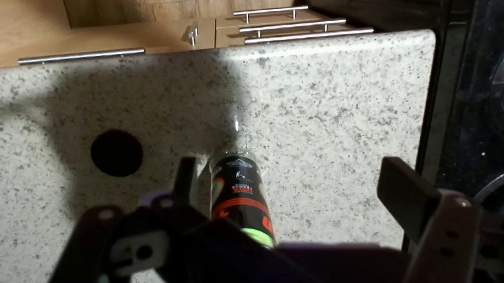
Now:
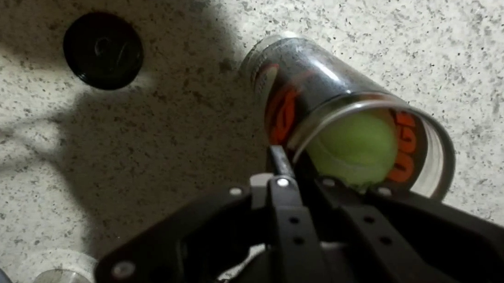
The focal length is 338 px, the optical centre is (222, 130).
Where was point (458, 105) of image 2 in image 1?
[353, 186]
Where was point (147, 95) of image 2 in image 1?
[145, 179]
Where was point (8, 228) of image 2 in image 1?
[41, 266]
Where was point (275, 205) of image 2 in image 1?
on the gripper
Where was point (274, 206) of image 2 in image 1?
on the gripper
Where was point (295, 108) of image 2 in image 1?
hidden
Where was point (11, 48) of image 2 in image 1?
[55, 149]
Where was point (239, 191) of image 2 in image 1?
on the gripper
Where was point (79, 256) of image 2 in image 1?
out of view
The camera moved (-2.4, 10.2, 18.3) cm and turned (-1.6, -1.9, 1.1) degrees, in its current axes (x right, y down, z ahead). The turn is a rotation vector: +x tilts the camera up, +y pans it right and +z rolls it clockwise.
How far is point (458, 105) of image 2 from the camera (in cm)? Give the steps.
Same point in image 1: (353, 186)
Lens distortion: small
With the camera's turn undone = (353, 186) rotated by (1.6, 1.9, -1.1) degrees = (366, 174)
Shift in x = 366 − 458 = -92 px
Pixels from centre = 366 − 222 = 144 px
Depth = (focal length × move right − pixels from centre × move ahead) / shift = (338 × (-2.4) − 144 × 18.3) / (-92) = (-811.2 − 2635.2) / (-92) = -3446.4 / (-92) = 37.5 cm
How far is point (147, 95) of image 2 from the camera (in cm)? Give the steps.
Same point in image 1: (145, 179)
Lens distortion: small
With the camera's turn undone = (145, 179) rotated by (1.6, 1.9, -1.1) degrees = (158, 170)
Shift in y = 170 − 95 = 75 px
Pixels from centre = 170 − 130 = 40 px
Depth = (focal length × move down − pixels from centre × move ahead) / shift = (338 × 10.2 − 40 × 18.3) / 75 = (3447.6 − 732) / 75 = 2715.6 / 75 = 36.2 cm
